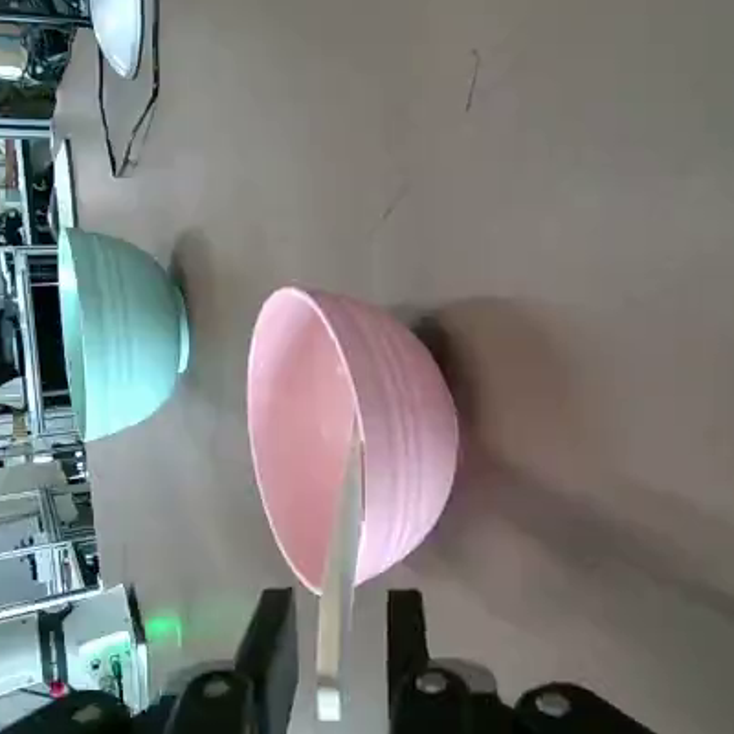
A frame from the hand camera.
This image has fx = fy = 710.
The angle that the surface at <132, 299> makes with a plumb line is 25°.
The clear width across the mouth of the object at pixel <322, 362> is 11.3 cm.
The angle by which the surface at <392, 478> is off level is 73°.
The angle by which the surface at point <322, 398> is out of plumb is 37°.
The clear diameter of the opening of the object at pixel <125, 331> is 18.6 cm.
